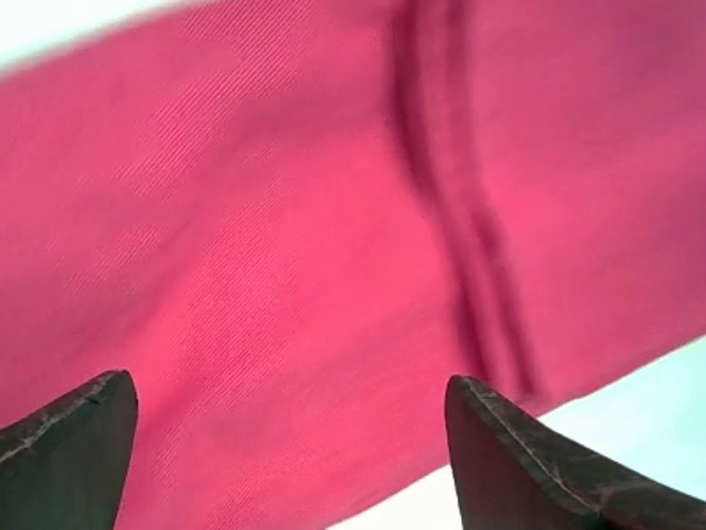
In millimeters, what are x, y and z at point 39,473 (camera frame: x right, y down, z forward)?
(-46, 31, 96)

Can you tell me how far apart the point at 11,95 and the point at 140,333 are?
9.6 centimetres

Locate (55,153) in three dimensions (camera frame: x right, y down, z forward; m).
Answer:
(-0.107, -0.040, 0.244)

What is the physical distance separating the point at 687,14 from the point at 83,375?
31.3 centimetres

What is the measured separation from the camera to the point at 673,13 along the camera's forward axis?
13.07 inches

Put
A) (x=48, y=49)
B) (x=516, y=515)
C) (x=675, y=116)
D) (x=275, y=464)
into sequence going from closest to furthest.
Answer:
(x=516, y=515) < (x=48, y=49) < (x=275, y=464) < (x=675, y=116)

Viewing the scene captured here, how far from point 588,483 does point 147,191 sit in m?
0.208

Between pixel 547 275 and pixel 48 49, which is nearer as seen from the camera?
pixel 48 49

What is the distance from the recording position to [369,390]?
0.296m

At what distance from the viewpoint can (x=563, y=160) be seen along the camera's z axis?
1.042 ft

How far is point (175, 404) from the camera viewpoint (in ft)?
0.855

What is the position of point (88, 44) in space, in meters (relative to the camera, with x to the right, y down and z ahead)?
(-0.095, -0.079, 0.245)

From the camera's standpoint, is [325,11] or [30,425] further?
[325,11]

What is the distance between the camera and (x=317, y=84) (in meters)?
0.265

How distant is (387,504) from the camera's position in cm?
30.7

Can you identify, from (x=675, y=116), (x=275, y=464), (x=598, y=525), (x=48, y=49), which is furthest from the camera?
(x=675, y=116)

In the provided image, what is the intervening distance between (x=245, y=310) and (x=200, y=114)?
0.254 feet

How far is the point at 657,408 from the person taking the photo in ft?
1.192

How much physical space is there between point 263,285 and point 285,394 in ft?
0.153

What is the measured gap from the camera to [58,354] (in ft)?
0.814

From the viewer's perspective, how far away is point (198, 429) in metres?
0.267

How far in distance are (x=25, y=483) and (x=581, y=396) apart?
295mm

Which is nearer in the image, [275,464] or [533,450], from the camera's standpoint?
[533,450]
